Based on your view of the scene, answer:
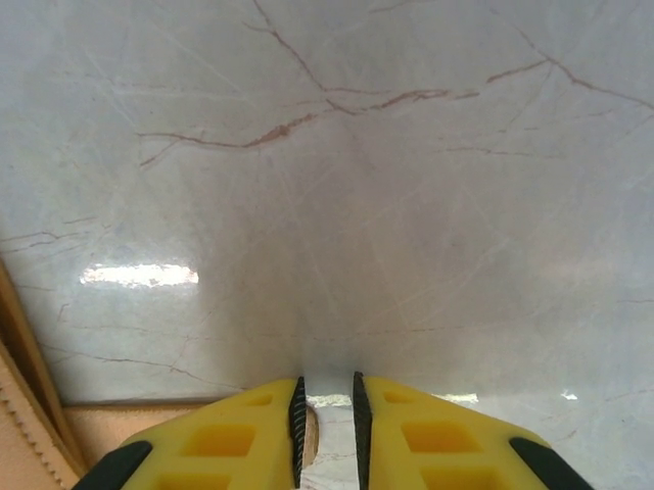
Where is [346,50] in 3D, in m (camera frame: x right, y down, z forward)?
(0.004, -0.031, 0.063)

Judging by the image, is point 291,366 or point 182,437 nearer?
point 182,437

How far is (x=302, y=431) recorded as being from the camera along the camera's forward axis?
0.092m

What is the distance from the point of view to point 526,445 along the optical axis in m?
0.061

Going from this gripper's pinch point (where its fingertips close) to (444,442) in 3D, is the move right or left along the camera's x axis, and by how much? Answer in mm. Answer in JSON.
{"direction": "right", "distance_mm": 20}

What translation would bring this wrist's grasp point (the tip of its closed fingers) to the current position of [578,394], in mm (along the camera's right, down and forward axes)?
(61, 1, 5)

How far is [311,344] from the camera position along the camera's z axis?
8.8 cm

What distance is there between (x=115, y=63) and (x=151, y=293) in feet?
0.139

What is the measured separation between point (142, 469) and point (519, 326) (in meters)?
0.077

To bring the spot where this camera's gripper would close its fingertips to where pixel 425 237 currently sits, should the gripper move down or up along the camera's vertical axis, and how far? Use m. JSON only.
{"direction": "up", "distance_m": 0.037}

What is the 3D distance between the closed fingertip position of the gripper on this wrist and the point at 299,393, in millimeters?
9

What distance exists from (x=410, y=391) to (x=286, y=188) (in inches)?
1.85

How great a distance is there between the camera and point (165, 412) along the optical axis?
93mm

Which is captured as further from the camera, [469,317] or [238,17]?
[469,317]

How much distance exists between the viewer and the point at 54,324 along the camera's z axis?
0.272ft

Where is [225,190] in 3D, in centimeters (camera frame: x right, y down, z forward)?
(-1.7, -1.0, 7.2)

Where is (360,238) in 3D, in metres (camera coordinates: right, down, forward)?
(0.007, -0.002, 0.077)

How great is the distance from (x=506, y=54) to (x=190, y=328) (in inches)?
3.06

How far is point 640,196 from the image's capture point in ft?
0.249

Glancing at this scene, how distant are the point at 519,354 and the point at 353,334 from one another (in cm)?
3.9

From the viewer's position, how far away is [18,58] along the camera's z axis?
0.203ft

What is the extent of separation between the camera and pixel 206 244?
0.077 meters

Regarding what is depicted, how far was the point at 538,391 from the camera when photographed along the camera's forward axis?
0.316ft

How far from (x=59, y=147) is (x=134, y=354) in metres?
0.045
